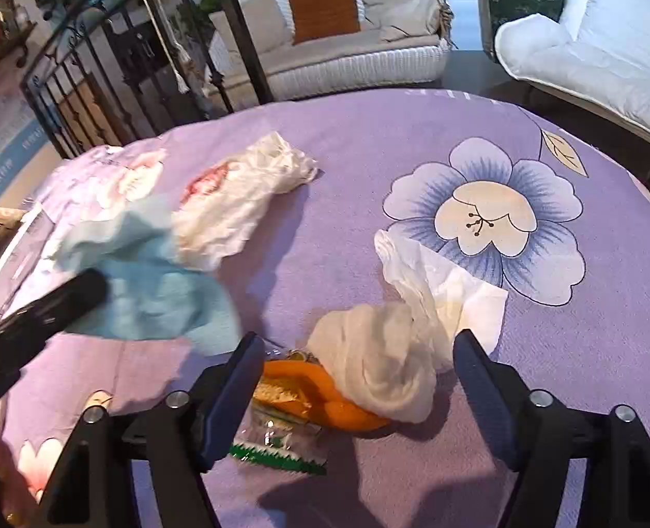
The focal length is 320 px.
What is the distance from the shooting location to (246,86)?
3.857 feet

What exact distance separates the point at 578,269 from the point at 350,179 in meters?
0.170

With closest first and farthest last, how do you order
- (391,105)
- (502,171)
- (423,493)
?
(423,493), (502,171), (391,105)

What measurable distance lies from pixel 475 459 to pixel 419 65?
1178mm

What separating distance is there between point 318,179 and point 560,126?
1.197 meters

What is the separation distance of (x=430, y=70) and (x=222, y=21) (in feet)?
3.763

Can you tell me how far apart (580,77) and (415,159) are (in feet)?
2.914

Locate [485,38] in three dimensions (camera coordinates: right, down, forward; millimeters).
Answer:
(998, -1469, 1483)

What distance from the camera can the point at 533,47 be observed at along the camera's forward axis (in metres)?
0.683

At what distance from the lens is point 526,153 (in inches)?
7.46

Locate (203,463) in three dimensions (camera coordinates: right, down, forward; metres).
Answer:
(-0.032, 0.050, 0.065)

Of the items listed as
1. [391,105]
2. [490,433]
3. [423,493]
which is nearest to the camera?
[490,433]

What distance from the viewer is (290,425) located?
0.136 meters

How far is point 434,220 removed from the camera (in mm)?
190

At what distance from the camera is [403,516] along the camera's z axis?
103mm

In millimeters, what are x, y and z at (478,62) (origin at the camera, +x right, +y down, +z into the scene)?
(907, -1245, 1502)

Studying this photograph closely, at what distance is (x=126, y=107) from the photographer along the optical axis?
2.931ft

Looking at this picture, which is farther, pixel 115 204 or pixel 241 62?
pixel 241 62

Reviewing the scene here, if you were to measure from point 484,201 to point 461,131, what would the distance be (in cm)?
7.8

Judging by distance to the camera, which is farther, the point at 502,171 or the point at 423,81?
the point at 423,81

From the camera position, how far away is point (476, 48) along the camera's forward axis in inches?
64.87

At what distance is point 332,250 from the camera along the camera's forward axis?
0.204m

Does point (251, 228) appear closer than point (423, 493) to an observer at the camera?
No
